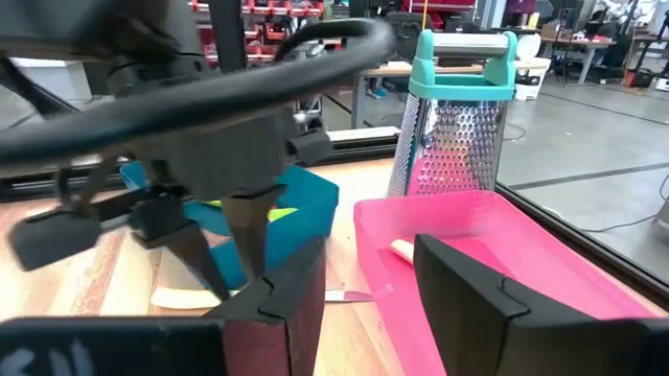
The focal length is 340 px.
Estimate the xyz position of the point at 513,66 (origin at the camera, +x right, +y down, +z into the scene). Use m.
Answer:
(0.203, -0.139, 0.380)

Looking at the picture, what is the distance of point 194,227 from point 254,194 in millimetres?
40

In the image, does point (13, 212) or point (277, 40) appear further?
point (277, 40)

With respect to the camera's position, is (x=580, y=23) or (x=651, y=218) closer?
(x=651, y=218)

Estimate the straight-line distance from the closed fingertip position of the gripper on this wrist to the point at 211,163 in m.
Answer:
0.083

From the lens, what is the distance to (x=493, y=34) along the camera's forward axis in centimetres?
38.2

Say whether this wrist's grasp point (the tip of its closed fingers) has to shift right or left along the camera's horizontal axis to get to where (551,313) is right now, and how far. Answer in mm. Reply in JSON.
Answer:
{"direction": "right", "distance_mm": 27}

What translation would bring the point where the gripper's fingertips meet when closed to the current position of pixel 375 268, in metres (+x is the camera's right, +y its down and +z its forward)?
(0.029, 0.063, 0.226)

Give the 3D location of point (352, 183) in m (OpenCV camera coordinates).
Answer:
(0.028, -0.008, 0.569)

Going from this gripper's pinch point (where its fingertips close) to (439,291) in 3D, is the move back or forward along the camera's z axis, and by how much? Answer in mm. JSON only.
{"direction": "back", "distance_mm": 25}

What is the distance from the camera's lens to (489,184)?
441mm

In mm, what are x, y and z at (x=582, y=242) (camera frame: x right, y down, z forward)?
(306, 68, 411)

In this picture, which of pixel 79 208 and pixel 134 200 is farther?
pixel 134 200

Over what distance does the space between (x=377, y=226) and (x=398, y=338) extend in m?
0.128

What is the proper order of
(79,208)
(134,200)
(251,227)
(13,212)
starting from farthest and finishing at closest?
(13,212)
(251,227)
(134,200)
(79,208)

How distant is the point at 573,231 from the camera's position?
1.420 ft

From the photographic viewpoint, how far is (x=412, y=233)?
40.3 centimetres

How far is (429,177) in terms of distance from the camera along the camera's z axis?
427 millimetres

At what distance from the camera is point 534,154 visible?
279.1cm

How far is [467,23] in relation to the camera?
364.0 centimetres

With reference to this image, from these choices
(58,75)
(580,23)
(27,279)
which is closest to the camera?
(27,279)

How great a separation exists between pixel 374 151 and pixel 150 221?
0.513 meters

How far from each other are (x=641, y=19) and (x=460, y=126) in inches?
237.95

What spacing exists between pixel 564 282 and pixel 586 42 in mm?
5656

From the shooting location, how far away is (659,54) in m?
4.489

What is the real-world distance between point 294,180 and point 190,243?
0.265m

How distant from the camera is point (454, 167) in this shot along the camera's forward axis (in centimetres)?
42.5
